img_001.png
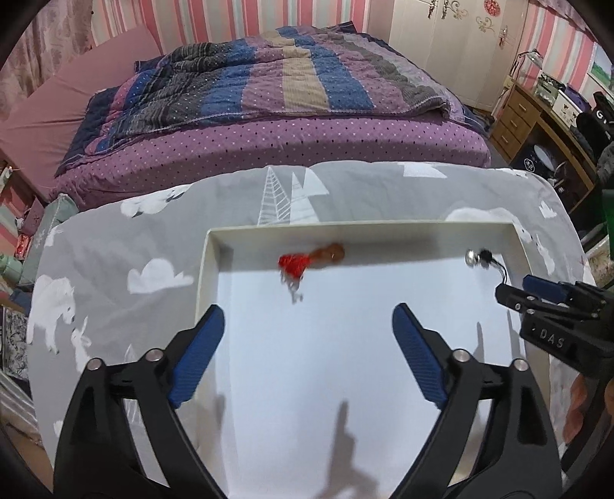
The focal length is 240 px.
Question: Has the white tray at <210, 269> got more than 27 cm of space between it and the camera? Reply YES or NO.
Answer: NO

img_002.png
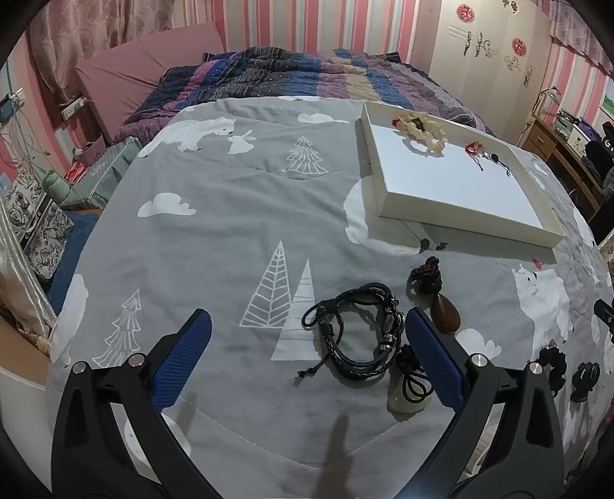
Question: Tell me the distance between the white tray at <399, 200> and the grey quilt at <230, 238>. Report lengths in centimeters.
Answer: ~15.8 cm

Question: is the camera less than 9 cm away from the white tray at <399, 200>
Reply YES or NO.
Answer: NO

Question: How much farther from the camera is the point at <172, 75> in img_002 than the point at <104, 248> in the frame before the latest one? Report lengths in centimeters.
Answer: 86.6 cm

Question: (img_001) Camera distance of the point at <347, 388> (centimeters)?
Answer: ~15.9 cm

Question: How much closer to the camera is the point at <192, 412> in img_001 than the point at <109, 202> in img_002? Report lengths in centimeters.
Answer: 8.7 cm

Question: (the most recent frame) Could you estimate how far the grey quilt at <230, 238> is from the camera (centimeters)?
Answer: ~20.4 cm

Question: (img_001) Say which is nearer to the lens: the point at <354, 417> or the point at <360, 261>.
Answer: the point at <354, 417>

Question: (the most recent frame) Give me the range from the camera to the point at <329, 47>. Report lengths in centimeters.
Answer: ~198.2 cm

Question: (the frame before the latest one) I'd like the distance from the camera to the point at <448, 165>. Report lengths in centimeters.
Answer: ~28.8 cm

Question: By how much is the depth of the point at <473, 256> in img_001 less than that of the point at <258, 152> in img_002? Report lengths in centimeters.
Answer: 7.1 cm

